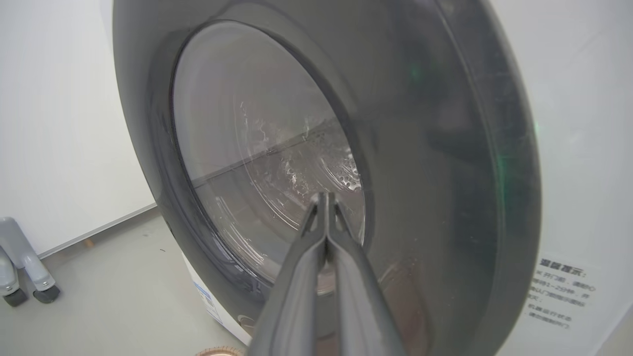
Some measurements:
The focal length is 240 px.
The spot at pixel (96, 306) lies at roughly 64 cm from the camera.
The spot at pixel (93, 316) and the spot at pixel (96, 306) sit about 5 cm from each other.
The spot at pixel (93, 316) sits 60 cm from the camera.
